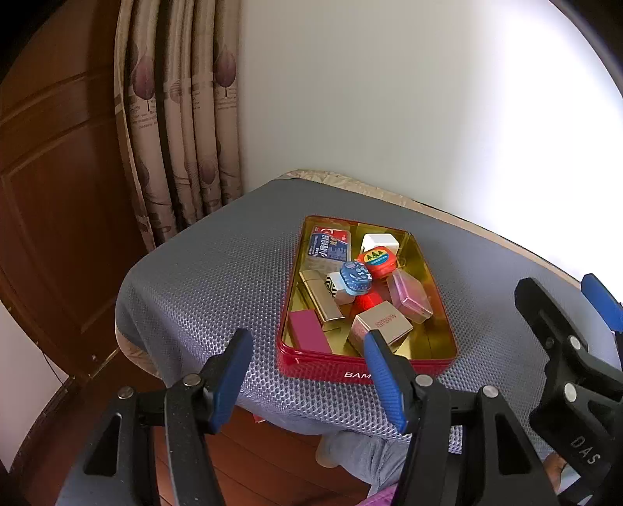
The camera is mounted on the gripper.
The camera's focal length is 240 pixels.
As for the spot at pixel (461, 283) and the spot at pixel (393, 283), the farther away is the spot at pixel (461, 283).
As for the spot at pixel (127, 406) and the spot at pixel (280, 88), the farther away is the spot at pixel (280, 88).
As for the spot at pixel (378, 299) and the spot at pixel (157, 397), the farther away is the spot at pixel (378, 299).
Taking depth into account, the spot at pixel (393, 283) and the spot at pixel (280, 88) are 0.714 metres apart.
